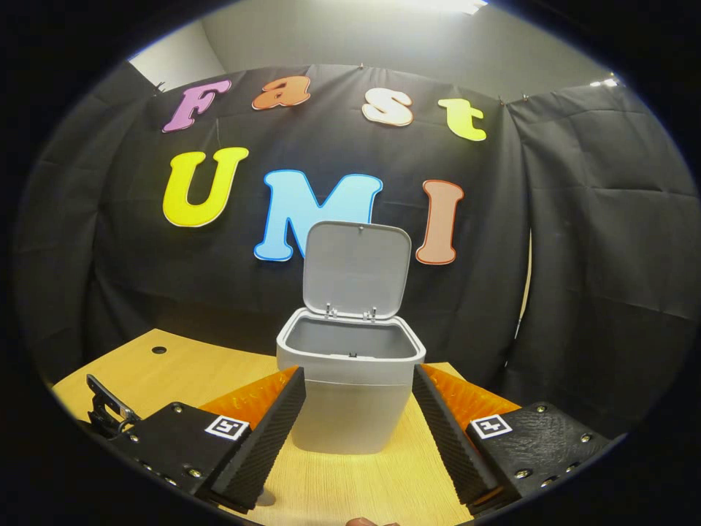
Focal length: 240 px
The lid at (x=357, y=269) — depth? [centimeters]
41.1
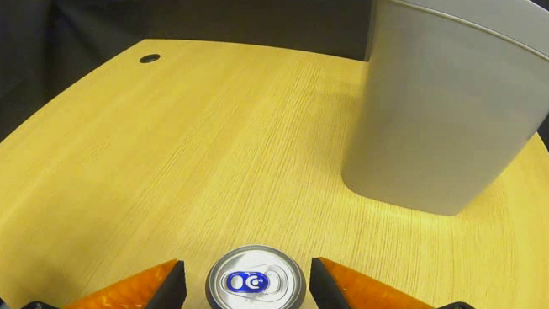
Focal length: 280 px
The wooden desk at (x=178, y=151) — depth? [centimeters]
32.5
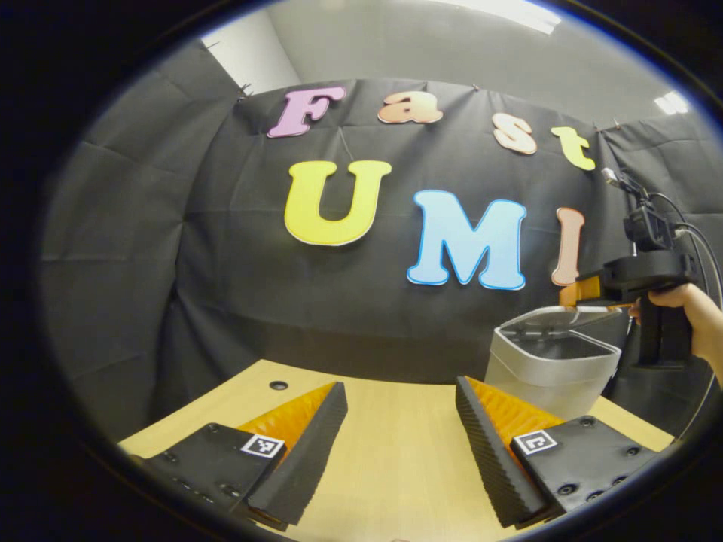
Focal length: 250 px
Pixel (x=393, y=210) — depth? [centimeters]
73.7
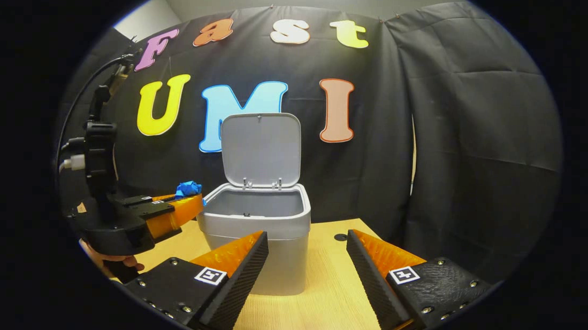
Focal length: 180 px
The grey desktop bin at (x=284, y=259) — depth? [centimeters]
24.6
